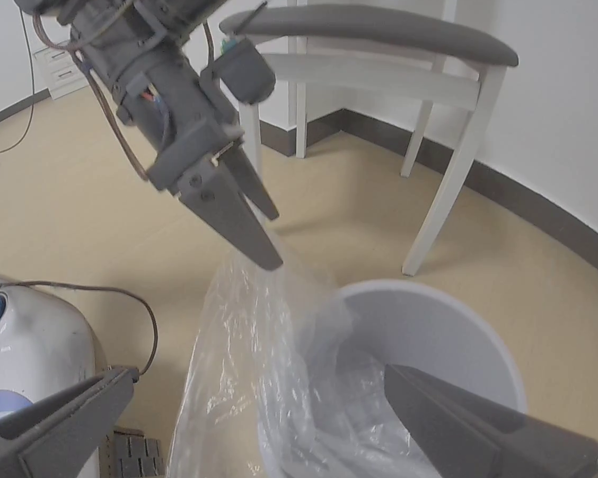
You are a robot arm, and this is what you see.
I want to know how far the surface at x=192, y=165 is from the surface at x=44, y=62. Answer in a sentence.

It comes to 126.9 inches.

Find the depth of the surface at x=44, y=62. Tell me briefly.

Close to 63.4 inches.

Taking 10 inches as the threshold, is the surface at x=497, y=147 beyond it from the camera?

Yes.

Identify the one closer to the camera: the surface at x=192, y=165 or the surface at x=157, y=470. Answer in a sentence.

The surface at x=192, y=165 is closer to the camera.

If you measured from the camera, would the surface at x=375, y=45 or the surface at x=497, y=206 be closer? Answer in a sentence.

The surface at x=375, y=45 is in front.

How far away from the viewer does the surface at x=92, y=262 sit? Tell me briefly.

Approximately 21.3 inches.

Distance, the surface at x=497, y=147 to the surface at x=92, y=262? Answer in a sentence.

That's roughly 43.3 inches.

